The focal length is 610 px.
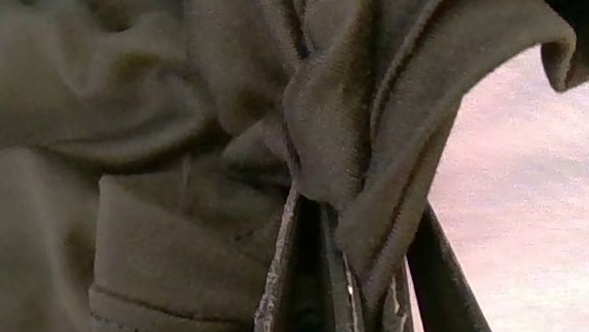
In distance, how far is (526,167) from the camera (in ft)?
0.81

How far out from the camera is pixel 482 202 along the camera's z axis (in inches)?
9.75

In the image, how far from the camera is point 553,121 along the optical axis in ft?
0.80

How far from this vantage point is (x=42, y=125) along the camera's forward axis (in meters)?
0.20

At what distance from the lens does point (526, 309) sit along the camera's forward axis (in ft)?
0.81

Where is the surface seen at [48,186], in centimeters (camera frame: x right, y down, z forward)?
(-7.6, 0.6, 18.8)

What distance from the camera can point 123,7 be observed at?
0.642 ft

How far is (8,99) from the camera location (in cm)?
19.2

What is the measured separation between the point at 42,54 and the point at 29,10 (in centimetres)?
1.5

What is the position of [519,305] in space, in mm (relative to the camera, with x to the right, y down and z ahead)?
(93, 57, 247)

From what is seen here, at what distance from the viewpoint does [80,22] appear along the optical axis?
19.2cm
